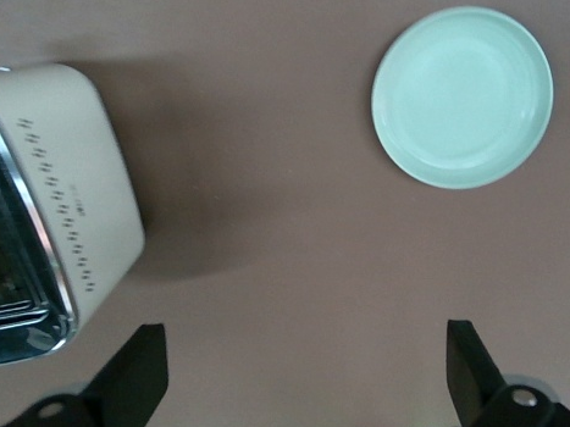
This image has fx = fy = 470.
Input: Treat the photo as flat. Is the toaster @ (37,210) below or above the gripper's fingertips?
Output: The toaster @ (37,210) appears above the gripper's fingertips in the photo.
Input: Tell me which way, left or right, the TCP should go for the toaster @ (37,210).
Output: Left, judging by the image.
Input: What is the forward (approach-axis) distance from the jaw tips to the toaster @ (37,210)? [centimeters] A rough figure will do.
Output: I'd say 22 cm.
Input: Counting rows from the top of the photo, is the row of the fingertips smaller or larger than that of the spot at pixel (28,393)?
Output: The row number is smaller for the fingertips.
